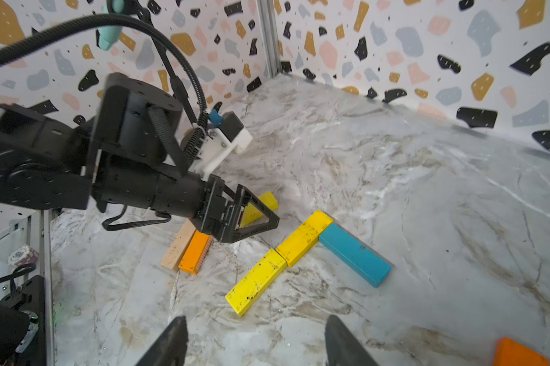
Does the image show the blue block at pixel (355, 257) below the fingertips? No.
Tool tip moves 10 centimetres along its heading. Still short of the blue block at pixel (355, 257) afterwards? Yes.
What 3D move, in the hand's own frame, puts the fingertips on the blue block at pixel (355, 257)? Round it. Right by 13 centimetres / down by 10 centimetres / forward by 17 centimetres.
